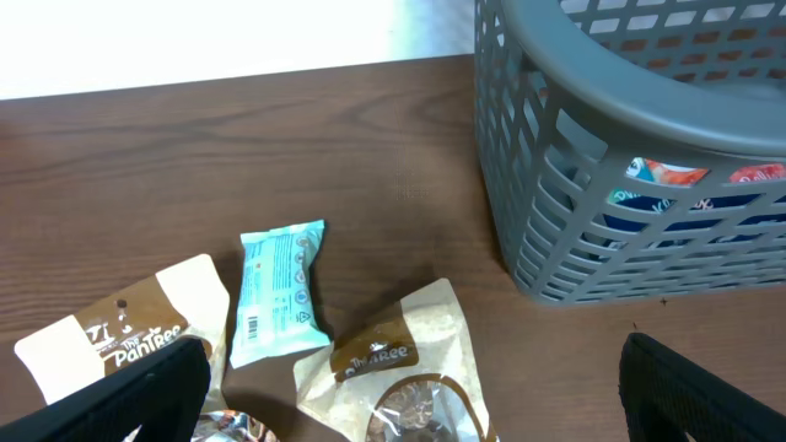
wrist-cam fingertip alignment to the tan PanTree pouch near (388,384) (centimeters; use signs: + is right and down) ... 0, 17
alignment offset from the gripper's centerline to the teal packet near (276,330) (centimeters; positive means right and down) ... -10, 16
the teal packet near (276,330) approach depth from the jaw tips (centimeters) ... 19
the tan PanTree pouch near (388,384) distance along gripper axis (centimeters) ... 14
